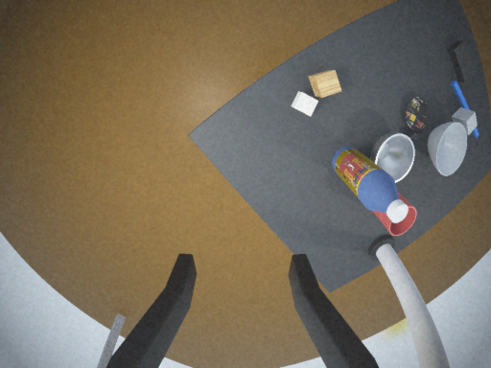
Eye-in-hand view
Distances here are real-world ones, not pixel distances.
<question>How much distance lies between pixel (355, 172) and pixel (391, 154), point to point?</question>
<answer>16.4cm</answer>
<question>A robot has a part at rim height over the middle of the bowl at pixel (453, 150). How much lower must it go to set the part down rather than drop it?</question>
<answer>5.9cm</answer>
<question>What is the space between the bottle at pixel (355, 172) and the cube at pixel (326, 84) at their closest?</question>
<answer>11.6cm</answer>
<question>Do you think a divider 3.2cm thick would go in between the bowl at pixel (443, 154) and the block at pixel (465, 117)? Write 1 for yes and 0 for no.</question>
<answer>0</answer>
